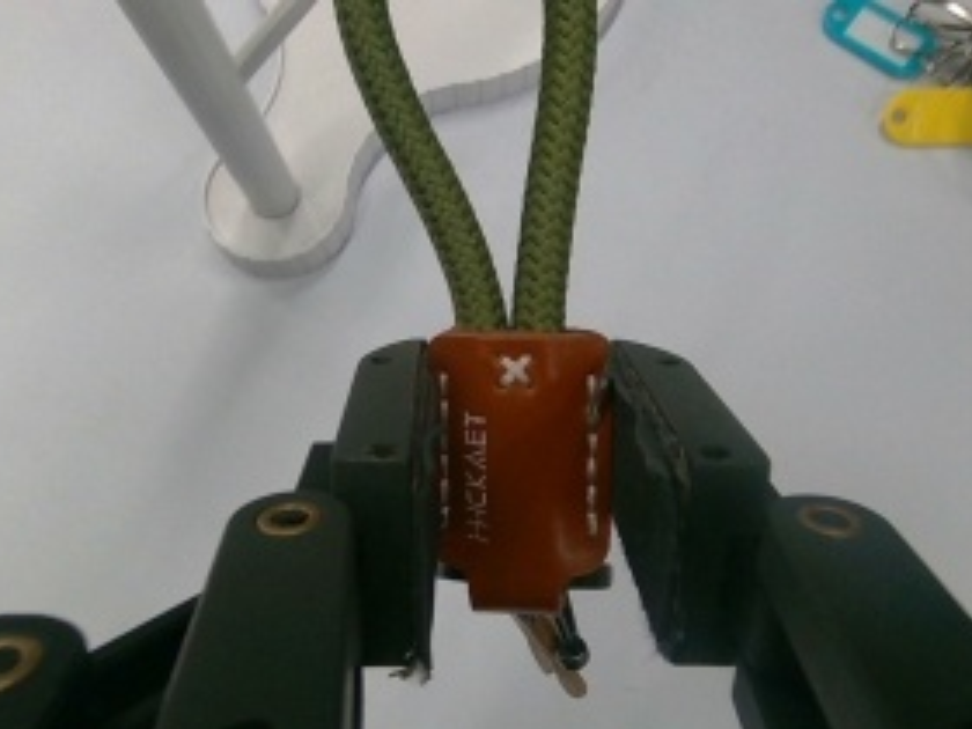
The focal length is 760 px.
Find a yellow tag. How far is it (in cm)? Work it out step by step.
Pixel: (935, 116)
Opposite edges: (939, 88), (939, 144)
Apparent size = 144 - 88 = 56 px
True size ≈ 2.2 cm
Depth = focal length · true size / apparent size = 760 · 2.2 / 56 = 29.9 cm
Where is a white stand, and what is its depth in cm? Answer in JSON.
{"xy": [286, 182], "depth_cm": 28.1}
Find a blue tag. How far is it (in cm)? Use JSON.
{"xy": [904, 53], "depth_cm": 31.3}
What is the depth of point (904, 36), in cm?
31.4
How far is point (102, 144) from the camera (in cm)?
31.5
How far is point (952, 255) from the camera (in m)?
0.30
